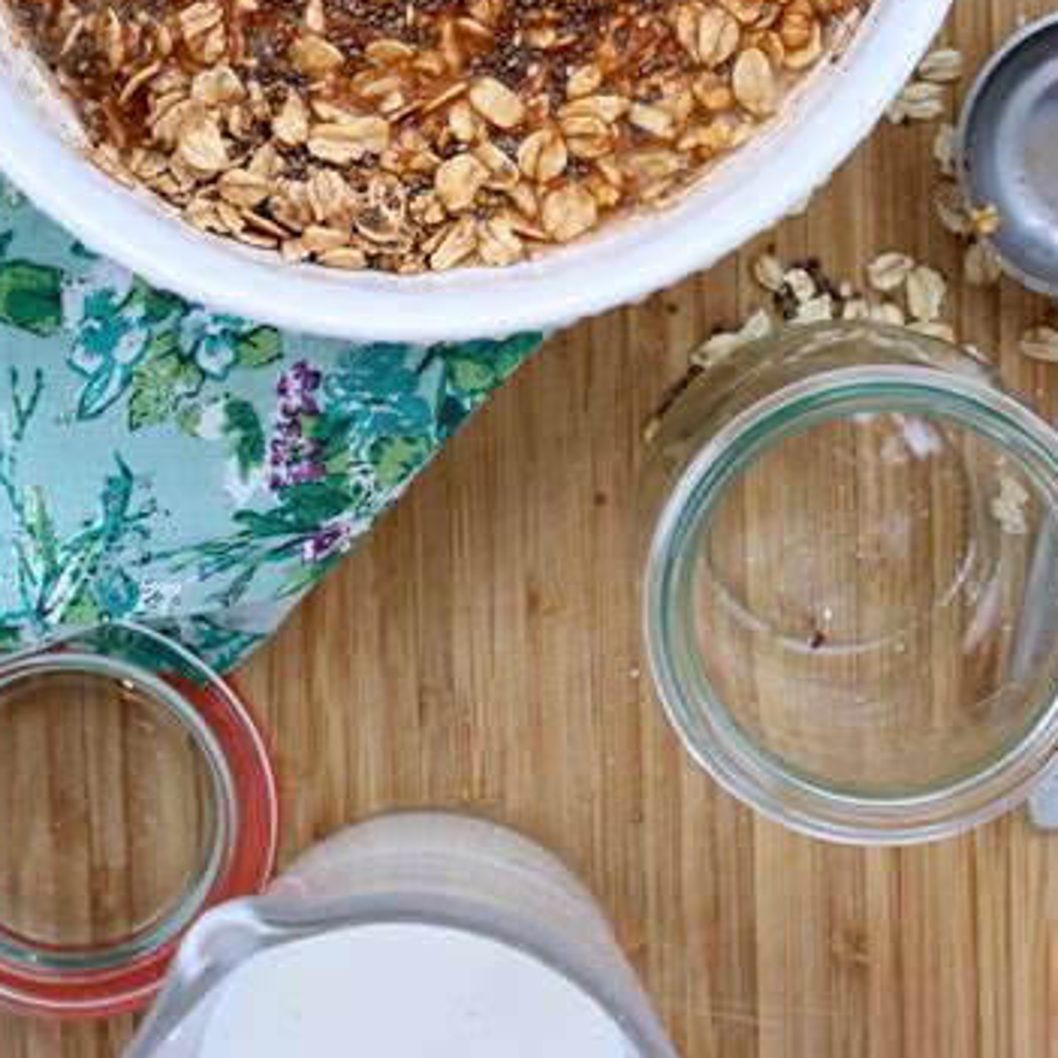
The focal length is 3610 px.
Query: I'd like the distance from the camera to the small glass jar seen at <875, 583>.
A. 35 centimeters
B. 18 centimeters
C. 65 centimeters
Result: C.
